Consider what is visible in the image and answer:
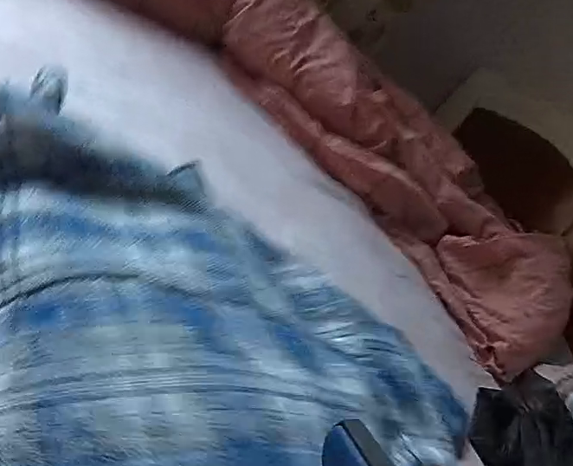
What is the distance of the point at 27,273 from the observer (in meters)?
0.166

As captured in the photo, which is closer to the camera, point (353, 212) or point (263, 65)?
point (353, 212)

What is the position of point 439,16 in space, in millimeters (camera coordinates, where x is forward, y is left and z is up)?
(1435, -481, 622)

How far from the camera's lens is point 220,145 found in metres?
0.563

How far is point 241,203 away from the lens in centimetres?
48.0

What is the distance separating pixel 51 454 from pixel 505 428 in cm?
49.4

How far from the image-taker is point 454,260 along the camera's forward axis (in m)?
0.843

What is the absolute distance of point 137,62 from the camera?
585 mm

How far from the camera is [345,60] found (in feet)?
2.973

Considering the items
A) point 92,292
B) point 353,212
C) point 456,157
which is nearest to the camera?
point 92,292

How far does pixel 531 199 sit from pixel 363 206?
2.521 feet

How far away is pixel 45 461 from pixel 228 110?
623 millimetres

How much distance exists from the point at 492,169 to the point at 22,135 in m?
1.449

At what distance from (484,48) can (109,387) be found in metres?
1.703

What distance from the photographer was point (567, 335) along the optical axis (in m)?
1.154

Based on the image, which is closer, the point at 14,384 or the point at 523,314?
the point at 14,384

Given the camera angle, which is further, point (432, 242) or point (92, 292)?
point (432, 242)

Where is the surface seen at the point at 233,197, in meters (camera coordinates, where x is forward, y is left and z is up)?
(0.477, 0.047, 0.032)

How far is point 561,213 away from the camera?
1279mm

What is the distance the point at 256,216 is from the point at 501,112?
128.2 cm

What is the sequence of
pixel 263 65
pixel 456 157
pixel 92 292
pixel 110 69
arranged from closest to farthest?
pixel 92 292 → pixel 110 69 → pixel 263 65 → pixel 456 157

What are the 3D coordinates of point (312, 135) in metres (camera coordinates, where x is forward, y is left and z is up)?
(0.822, -0.044, 0.150)

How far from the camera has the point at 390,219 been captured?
0.837m
